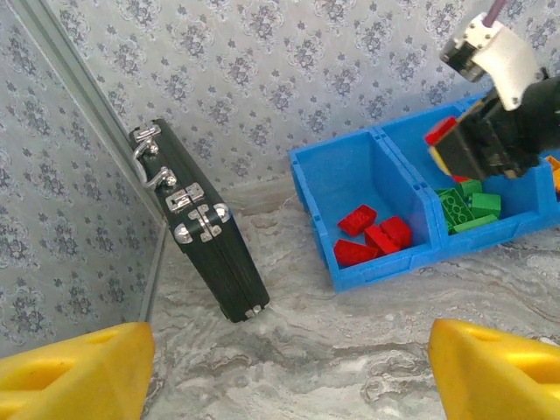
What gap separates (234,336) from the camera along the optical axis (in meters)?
0.493

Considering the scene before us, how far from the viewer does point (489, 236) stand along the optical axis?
46.4cm

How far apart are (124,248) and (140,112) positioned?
250mm

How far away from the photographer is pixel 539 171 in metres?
0.443

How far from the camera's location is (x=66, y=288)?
461 millimetres

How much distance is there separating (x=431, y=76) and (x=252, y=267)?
480 millimetres

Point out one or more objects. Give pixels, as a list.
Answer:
- red lego (443, 132)

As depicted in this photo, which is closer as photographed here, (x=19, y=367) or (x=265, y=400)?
(x=19, y=367)

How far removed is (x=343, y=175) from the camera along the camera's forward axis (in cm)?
62.6

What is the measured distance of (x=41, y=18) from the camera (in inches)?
19.34

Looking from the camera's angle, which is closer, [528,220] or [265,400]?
[265,400]

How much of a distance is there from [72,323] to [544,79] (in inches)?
23.40

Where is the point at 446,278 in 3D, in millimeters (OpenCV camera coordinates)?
(230, 97, 484)

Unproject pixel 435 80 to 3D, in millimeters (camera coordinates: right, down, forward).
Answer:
(279, -239, 629)

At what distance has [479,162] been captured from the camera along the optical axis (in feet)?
1.017

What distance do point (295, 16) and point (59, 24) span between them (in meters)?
0.359

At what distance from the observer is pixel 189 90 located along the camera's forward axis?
1.984ft

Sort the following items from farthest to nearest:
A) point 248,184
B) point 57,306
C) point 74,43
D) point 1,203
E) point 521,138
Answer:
point 248,184, point 74,43, point 57,306, point 1,203, point 521,138
